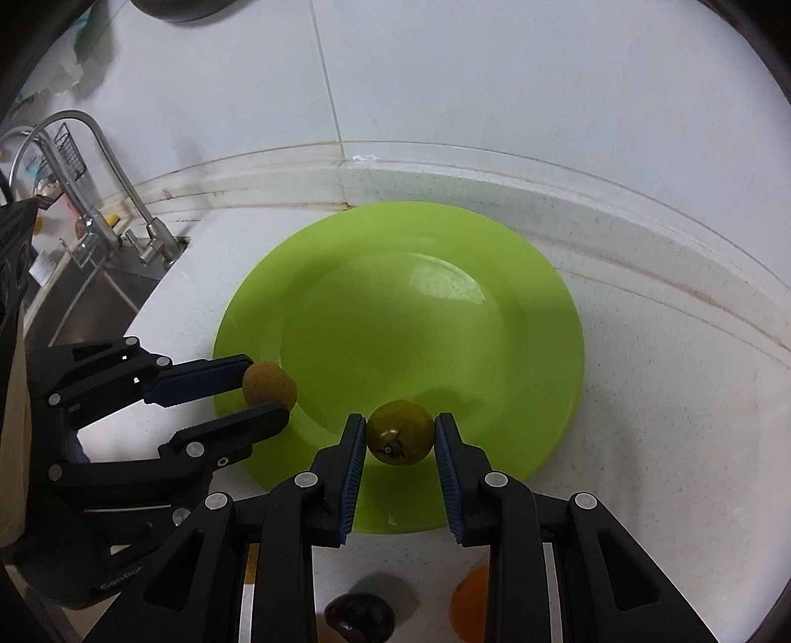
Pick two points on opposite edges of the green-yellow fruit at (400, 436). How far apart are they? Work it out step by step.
True size ≈ 2.7 cm
Endpoints: (400, 399), (400, 466)
Size in pixels = 466 - 399 = 67 px
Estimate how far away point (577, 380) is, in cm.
13.4
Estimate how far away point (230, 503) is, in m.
0.063
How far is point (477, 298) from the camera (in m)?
0.182
